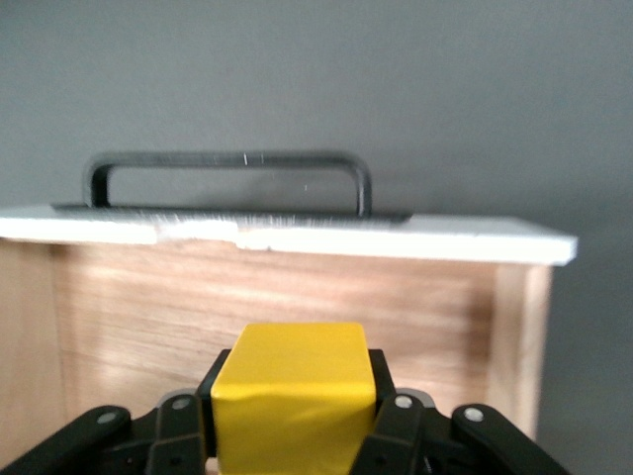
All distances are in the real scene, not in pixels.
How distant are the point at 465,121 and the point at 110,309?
1.012 ft

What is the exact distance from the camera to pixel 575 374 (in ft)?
1.09

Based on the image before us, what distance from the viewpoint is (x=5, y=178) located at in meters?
0.38

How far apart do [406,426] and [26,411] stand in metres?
0.29

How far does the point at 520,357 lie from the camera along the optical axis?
0.22m

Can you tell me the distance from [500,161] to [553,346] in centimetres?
16.9

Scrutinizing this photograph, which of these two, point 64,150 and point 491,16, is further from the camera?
point 64,150

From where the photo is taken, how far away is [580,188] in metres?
0.30

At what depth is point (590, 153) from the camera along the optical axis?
0.965 feet

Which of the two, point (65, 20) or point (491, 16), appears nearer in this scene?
point (491, 16)

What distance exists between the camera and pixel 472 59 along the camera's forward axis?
0.29 metres

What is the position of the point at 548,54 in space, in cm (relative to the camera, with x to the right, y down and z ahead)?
(17.2, -13.8, 28.4)

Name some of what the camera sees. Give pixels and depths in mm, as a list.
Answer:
- panel (415, 242): 179 mm
- drawer floor (297, 297): 257 mm
- block (293, 397): 107 mm

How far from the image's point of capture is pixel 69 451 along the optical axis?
0.09 m

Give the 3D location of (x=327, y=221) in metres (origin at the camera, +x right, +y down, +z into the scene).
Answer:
(0.006, -0.012, 0.261)

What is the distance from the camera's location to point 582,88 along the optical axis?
11.24 inches

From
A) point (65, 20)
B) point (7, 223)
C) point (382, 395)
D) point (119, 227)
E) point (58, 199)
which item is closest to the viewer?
point (382, 395)

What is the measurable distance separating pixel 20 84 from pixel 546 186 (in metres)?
0.48
